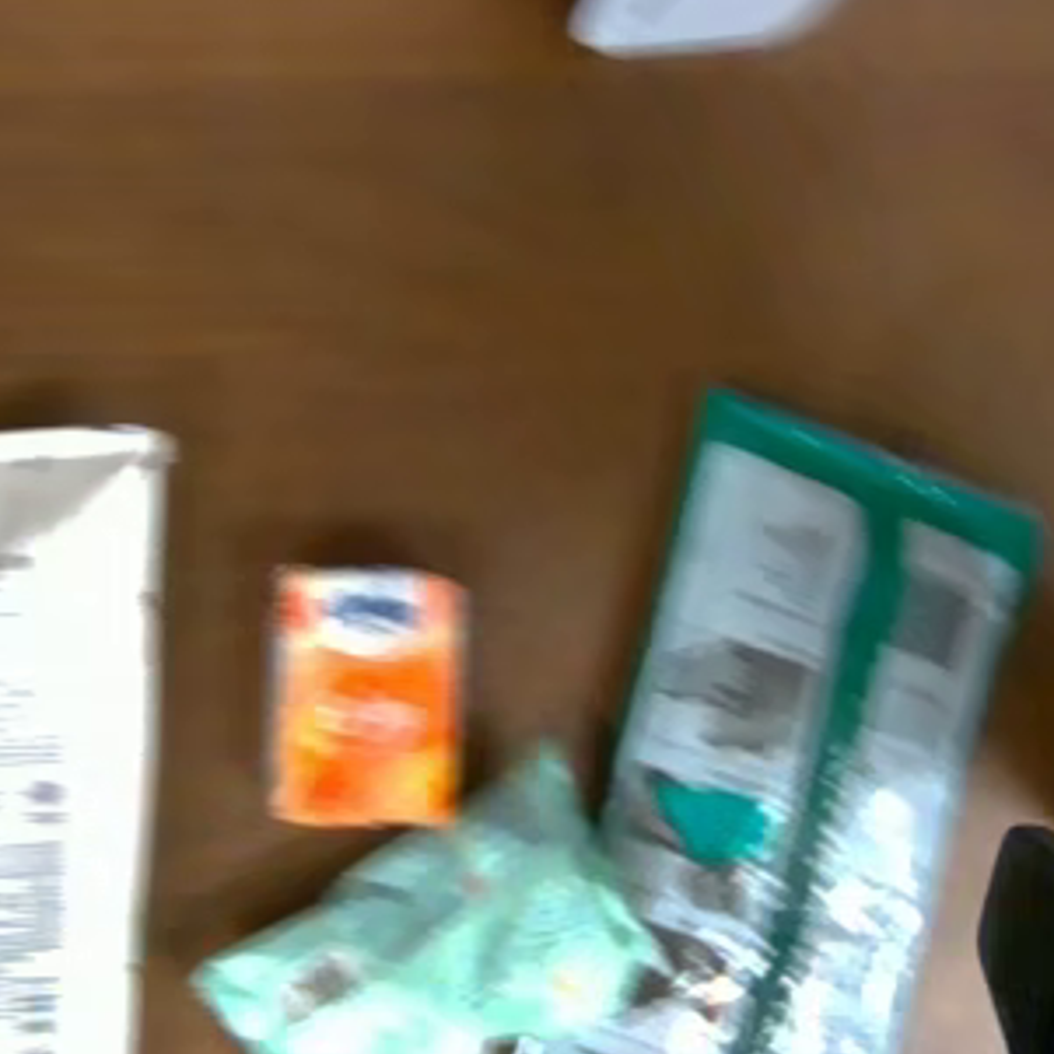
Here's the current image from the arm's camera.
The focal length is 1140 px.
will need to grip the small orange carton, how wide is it 5.6 cm
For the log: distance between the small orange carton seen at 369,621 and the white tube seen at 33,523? 10.0 cm
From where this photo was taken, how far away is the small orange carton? 34.2 cm
